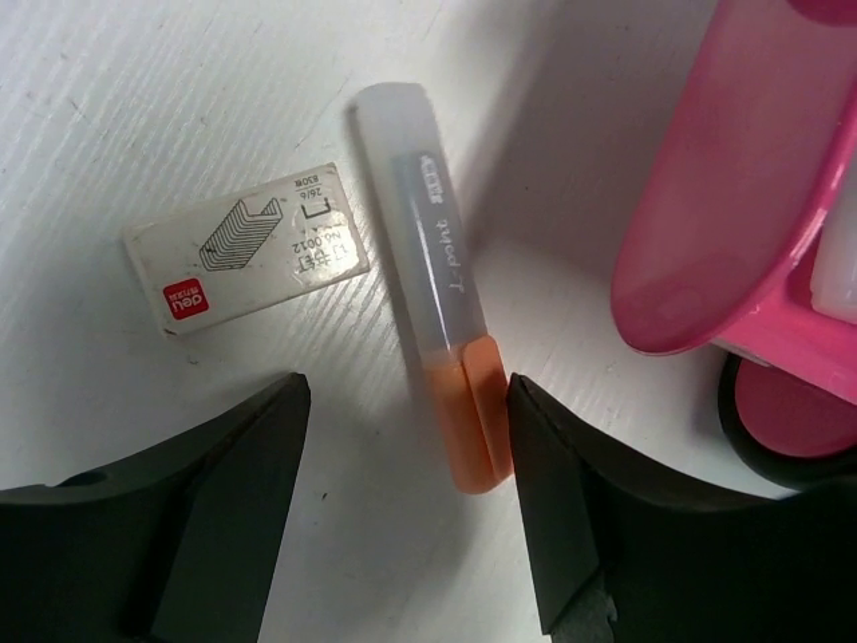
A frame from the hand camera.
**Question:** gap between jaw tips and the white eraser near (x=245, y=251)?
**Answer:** About 57 millimetres straight-line.

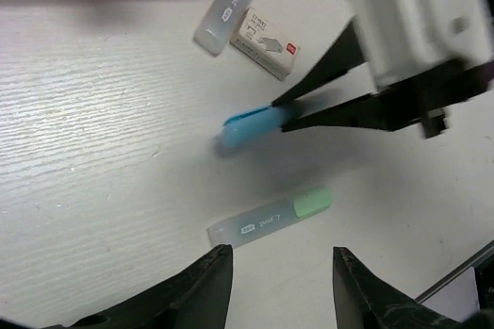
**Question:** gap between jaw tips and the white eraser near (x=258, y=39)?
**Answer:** About 216 millimetres straight-line.

